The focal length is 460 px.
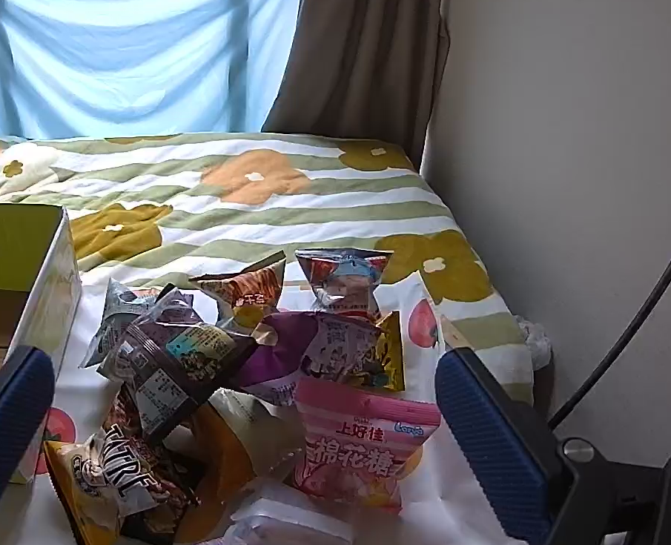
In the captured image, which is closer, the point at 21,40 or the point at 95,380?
the point at 95,380

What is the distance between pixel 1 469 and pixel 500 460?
0.107 m

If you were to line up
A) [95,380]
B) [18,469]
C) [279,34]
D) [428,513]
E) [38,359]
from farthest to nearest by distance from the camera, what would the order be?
[279,34]
[95,380]
[428,513]
[18,469]
[38,359]

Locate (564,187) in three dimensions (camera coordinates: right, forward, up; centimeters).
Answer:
(51.2, 90.1, 16.8)

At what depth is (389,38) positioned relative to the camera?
1377 mm

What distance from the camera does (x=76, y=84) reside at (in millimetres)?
1366

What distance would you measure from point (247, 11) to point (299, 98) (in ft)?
1.241

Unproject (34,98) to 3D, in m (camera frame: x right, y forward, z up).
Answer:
(-1.112, 1.349, 0.647)

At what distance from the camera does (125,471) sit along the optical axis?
0.964 ft

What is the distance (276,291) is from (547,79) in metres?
0.822

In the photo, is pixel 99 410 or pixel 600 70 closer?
pixel 99 410

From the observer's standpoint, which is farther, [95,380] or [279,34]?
[279,34]

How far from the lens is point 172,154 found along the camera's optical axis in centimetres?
121.7

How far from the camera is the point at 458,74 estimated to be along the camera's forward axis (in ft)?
4.195

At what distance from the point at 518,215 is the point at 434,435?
2.612 feet

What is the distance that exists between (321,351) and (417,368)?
0.631 ft

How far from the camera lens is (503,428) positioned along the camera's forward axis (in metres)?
0.091

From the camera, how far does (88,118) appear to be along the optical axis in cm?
145.8

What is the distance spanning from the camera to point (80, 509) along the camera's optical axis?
28.2 centimetres

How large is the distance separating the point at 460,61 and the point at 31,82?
59.77 inches

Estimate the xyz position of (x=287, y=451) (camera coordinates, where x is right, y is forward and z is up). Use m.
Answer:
(-0.037, 0.387, -0.161)

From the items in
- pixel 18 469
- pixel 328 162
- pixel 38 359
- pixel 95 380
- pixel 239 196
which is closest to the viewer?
pixel 38 359

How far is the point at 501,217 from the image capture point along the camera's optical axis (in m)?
1.150
